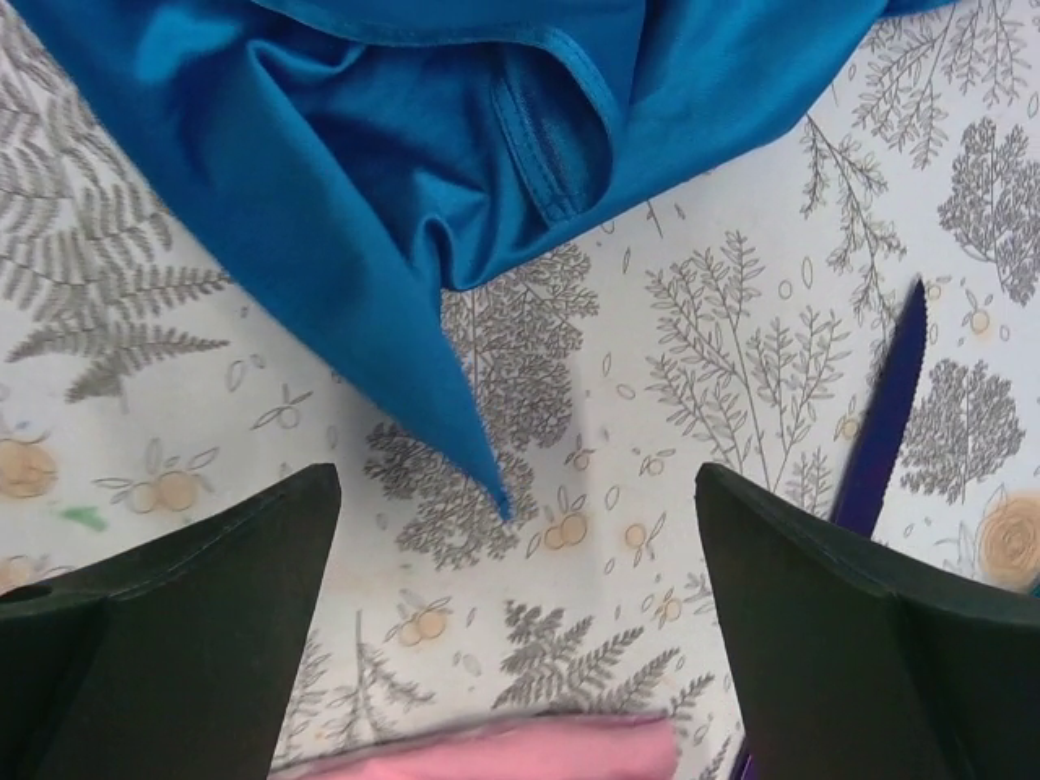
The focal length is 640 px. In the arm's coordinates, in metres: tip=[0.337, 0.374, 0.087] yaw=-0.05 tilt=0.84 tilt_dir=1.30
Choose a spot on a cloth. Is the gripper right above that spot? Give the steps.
Cloth: at (439, 142)
Where the gripper would land: (473, 444)
Gap right in the picture: about -0.010 m
Gap up in the picture: about 0.097 m
Picture right, in the arm's axes = (cos(yaw), sin(yaw)) = (cos(-0.05), sin(-0.05)) = (0.999, -0.050)
Picture up, in the arm's axes = (-sin(yaw), cos(yaw)) = (0.050, 0.999)
Move = gap right * picture right + gap up * picture up = -0.010 * (0.999, -0.050) + 0.097 * (0.050, 0.999) = (-0.005, 0.097) m
Target = tip + move = (0.337, 0.374) + (-0.005, 0.097) = (0.332, 0.471) m
Length of the move = sqrt((-0.005)^2 + 0.097^2) = 0.097 m
Lined up (within 0.02 m)? 0.097 >= 0.02, so no
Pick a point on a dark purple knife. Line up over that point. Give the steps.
Dark purple knife: at (868, 472)
Where the gripper would land: (473, 444)
Gap right in the picture: about 0.158 m
Gap up in the picture: about -0.018 m
Picture right, in the arm's axes = (cos(yaw), sin(yaw)) = (cos(-0.05), sin(-0.05)) = (0.999, -0.050)
Picture up, in the arm's axes = (-sin(yaw), cos(yaw)) = (0.050, 0.999)
Move = gap right * picture right + gap up * picture up = 0.158 * (0.999, -0.050) + (-0.018) * (0.050, 0.999) = (0.157, -0.026) m
Target = tip + move = (0.337, 0.374) + (0.157, -0.026) = (0.494, 0.348) m
Length of the move = sqrt(0.157^2 + (-0.026)^2) = 0.159 m
Lined up to begin with (within 0.02 m)? 0.159 >= 0.02, so no
